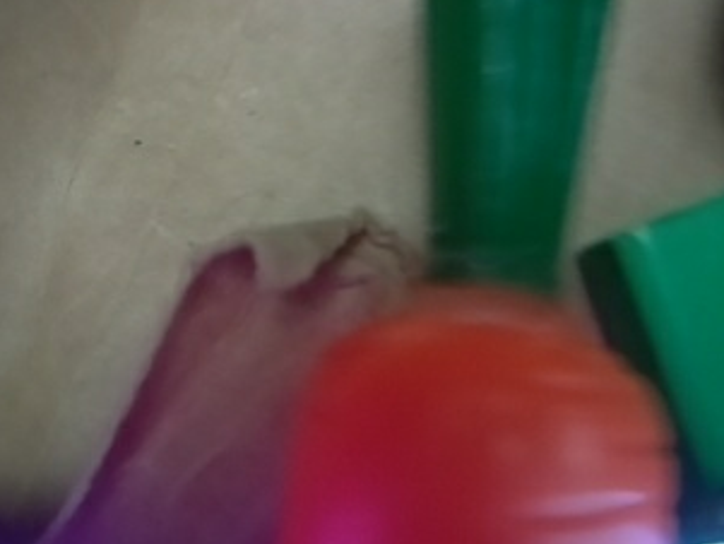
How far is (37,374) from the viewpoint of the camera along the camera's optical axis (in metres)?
0.073

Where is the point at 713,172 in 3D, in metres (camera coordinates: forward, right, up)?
(0.080, 0.035, 0.010)

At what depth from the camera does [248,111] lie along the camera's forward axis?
77mm

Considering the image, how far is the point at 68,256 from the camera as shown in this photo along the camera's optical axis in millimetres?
74

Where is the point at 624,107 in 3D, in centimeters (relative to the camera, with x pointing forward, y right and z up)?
(8.0, 2.6, 1.6)

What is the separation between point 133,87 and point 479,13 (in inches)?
1.45

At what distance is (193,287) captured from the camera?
75 mm

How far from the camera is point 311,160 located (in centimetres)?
7.7

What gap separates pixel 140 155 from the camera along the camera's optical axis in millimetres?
76

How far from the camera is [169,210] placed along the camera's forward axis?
7.6 cm

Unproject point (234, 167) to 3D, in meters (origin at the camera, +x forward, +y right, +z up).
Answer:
(0.077, -0.012, 0.010)

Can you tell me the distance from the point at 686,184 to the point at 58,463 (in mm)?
67

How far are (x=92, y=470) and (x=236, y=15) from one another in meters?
0.046

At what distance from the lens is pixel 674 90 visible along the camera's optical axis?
0.080 m

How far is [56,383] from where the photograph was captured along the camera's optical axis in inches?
2.88
